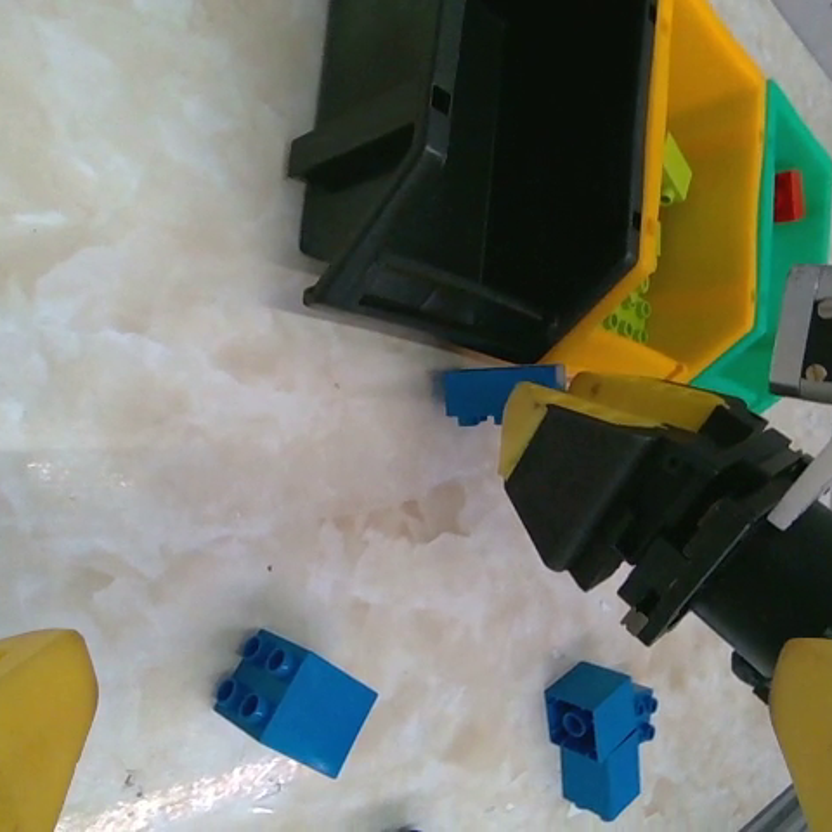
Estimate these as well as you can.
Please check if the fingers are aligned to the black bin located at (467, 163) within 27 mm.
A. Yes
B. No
B
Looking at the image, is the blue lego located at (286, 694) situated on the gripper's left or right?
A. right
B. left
B
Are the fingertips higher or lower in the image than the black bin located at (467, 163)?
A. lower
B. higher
A
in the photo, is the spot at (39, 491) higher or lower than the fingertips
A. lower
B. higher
B
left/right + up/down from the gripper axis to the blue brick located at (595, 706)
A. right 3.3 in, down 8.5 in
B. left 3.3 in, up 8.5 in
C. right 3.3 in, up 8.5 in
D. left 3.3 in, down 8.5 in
A
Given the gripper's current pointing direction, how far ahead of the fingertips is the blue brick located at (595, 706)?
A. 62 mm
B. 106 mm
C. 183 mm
C
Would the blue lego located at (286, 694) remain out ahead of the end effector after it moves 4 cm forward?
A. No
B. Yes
B
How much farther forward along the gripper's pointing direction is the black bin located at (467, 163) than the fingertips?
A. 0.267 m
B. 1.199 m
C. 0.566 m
A
